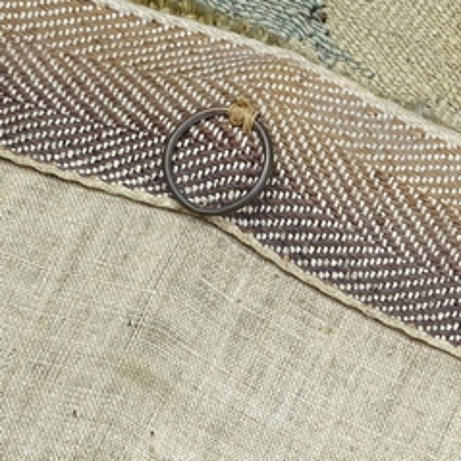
Input: Edge to edge, how wide is the metal ring at column 228, row 205 (m)?
Output: 0.024 m.
Input: Camera-to-metal ring at column 228, row 205 range?
(A) 0.282 m
(B) 0.466 m
Output: B
